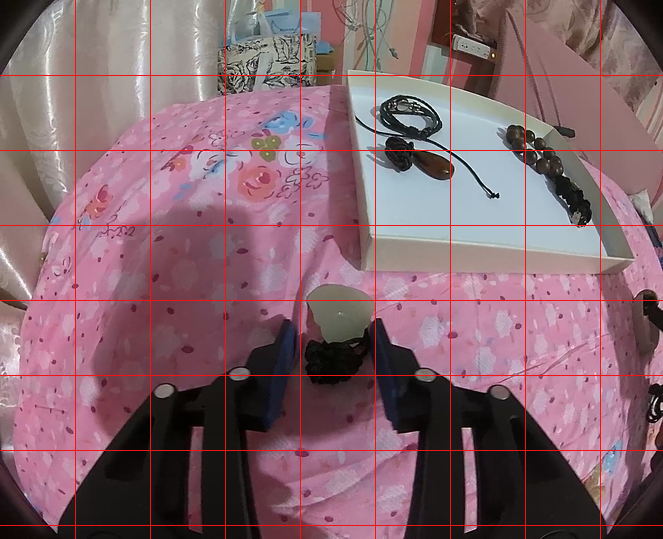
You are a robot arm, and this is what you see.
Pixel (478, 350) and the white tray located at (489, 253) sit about 5.5 cm from each other.
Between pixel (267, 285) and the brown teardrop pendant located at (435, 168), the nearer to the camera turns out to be pixel (267, 285).
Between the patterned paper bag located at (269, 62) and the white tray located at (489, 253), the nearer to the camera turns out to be the white tray.
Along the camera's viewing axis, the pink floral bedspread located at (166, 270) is 11.6 cm out.
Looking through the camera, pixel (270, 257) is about 13.9 cm away.
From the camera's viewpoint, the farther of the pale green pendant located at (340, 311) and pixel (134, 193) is pixel (134, 193).
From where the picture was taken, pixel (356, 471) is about 8.9 cm away.
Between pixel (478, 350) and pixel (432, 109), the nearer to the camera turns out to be pixel (478, 350).
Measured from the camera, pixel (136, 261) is 11.1 cm away.
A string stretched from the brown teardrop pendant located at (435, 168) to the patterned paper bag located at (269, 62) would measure 43.1 cm.
